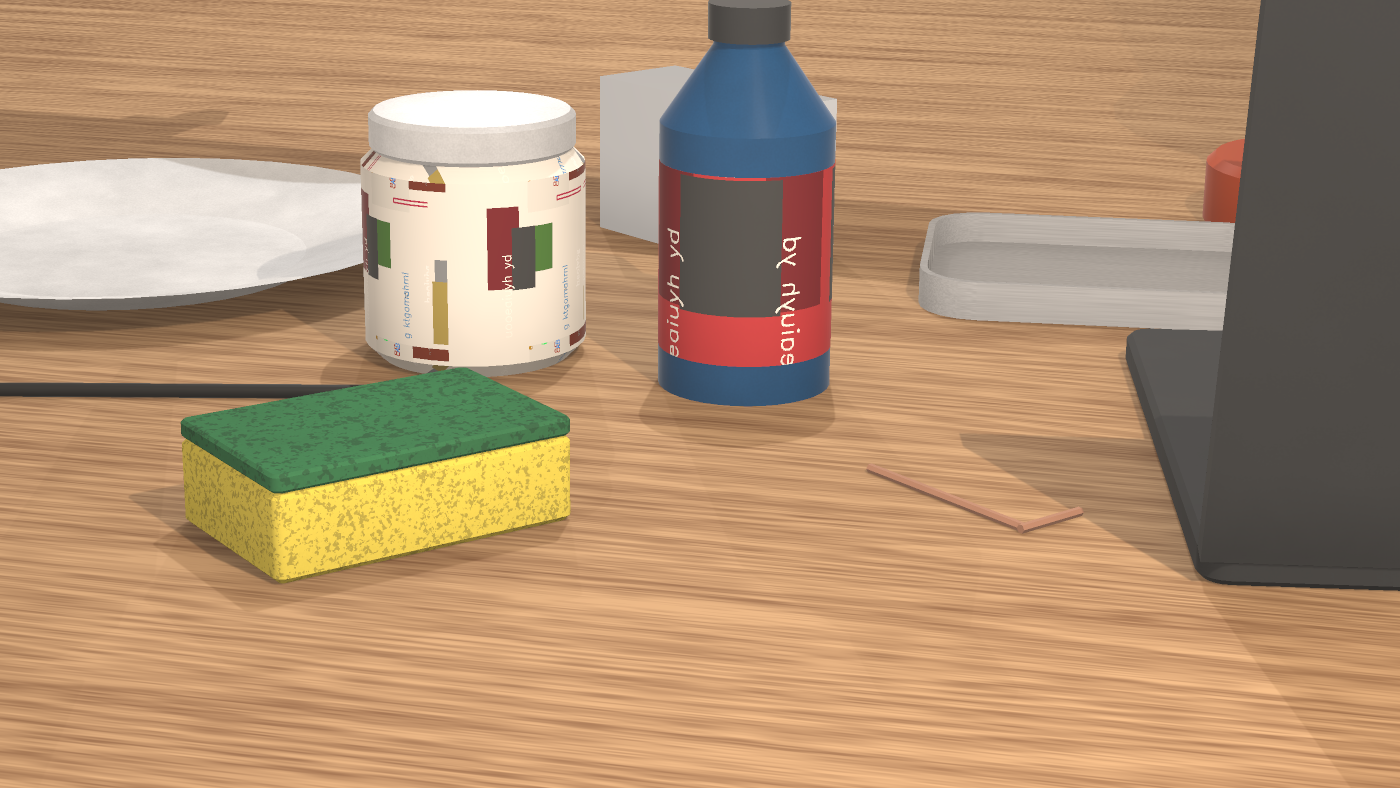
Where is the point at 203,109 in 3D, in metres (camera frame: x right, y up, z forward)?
(-0.285, 0.164, 1.448)

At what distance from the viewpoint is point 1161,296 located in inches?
40.19

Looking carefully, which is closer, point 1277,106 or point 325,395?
point 1277,106

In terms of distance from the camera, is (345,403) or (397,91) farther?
(397,91)

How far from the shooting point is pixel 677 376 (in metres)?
0.928

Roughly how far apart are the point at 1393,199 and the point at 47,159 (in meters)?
0.825

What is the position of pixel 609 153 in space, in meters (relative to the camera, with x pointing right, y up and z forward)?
(-0.042, 0.111, 1.167)

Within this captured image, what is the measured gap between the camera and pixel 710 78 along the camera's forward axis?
902 mm

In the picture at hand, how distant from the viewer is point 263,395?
36.23 inches

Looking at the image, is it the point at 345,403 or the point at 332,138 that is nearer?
the point at 345,403

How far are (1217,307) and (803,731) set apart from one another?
427 mm

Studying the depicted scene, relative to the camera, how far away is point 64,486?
0.828 metres

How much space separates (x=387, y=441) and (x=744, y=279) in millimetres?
186

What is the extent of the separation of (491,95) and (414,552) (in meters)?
0.268

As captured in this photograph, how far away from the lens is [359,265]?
1110 millimetres

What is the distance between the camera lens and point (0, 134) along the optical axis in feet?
4.510

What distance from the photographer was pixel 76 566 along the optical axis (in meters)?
0.760

